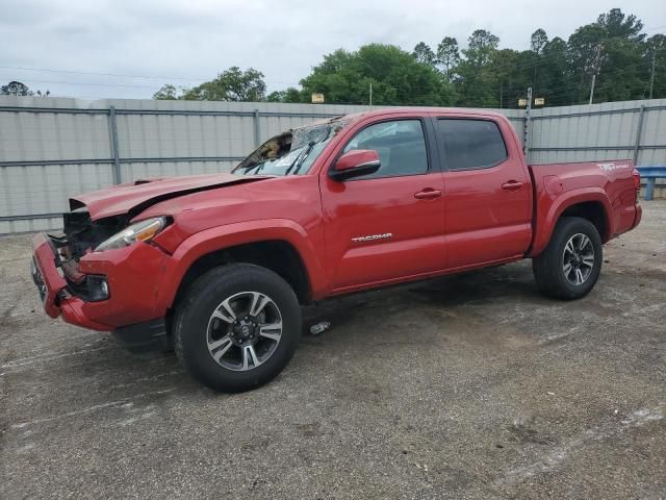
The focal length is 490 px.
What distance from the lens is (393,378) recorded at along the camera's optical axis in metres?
3.32

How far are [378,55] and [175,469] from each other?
228ft

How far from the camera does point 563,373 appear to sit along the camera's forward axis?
10.8 ft

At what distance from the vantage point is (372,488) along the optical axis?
7.35 feet

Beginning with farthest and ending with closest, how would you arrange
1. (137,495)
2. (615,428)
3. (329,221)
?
1. (329,221)
2. (615,428)
3. (137,495)

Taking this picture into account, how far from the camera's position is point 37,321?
4.88m

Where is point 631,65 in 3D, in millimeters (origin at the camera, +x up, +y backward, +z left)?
(24425, -64875, -39423)

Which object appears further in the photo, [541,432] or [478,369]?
[478,369]

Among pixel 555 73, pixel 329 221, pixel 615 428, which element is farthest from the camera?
pixel 555 73

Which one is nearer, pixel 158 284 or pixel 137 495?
pixel 137 495

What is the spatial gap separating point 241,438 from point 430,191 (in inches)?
88.7

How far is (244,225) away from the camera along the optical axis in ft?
10.0

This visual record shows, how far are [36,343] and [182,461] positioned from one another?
8.37 ft

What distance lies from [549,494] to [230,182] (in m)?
2.48

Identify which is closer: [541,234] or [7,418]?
[7,418]

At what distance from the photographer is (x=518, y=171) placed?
4.34 metres

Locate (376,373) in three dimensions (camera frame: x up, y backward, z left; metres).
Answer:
(-0.86, -3.41, -0.30)

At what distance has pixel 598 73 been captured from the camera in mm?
67875

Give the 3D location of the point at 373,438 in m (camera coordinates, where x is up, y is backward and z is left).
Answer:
(-1.01, -2.63, -0.21)

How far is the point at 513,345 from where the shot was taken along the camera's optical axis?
381 centimetres

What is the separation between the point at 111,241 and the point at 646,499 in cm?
297

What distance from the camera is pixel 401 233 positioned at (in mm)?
3703

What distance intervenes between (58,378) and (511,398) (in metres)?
3.11
